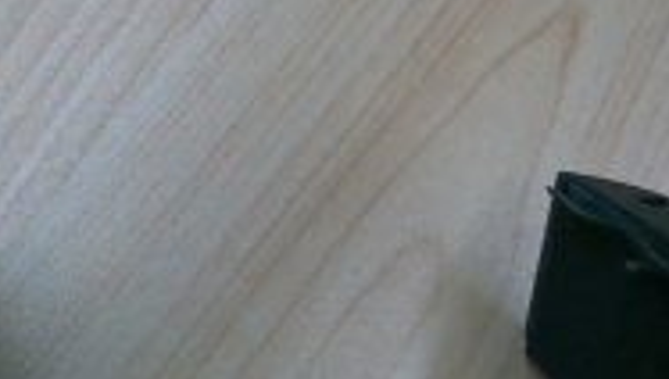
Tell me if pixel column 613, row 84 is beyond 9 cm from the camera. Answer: yes
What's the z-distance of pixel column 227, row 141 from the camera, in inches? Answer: 4.4 in
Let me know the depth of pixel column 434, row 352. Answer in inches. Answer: 4.1 in
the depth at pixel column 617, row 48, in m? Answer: 0.134 m
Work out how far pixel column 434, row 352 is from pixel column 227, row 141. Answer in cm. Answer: 4.1 cm
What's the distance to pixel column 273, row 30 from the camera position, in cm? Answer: 12.4 cm
